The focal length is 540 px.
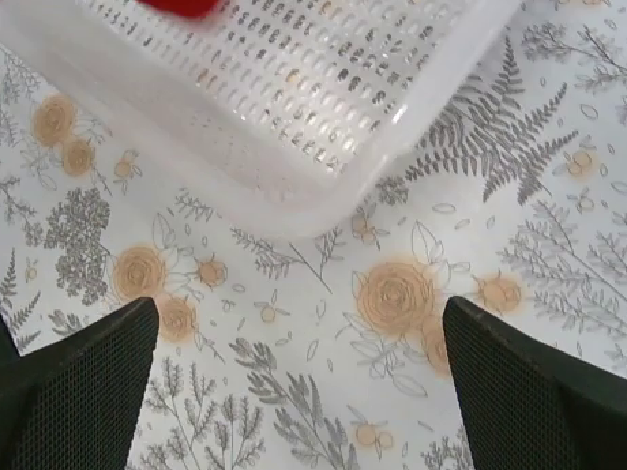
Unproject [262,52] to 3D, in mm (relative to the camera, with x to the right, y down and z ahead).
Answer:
(-34, -122, 358)

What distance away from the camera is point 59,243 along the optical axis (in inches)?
14.97

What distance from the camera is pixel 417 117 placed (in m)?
0.208

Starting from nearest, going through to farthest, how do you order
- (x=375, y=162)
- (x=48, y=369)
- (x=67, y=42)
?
(x=48, y=369)
(x=375, y=162)
(x=67, y=42)

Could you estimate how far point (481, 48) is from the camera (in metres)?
0.208

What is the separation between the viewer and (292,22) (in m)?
0.352

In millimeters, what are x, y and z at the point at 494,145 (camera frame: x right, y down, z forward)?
(101, -50, 301)

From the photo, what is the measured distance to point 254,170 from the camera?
0.343 meters

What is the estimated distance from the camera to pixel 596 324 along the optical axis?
0.888ft

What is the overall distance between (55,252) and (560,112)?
34.1 cm

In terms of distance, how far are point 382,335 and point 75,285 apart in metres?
0.217

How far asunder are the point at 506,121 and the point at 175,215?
21.3 cm

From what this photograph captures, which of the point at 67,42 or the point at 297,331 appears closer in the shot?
the point at 297,331

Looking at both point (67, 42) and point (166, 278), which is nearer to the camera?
point (166, 278)

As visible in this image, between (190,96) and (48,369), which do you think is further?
(190,96)

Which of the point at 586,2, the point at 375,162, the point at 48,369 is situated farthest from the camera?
the point at 586,2

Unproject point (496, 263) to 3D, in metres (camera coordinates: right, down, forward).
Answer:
(0.099, 0.015, 0.290)

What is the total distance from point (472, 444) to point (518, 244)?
18.2 cm

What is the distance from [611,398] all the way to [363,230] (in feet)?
0.779

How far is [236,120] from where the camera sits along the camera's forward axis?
1.158 ft

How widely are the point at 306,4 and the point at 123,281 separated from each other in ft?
0.723

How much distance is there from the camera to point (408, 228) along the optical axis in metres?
0.308

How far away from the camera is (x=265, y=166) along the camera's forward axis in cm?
34.1
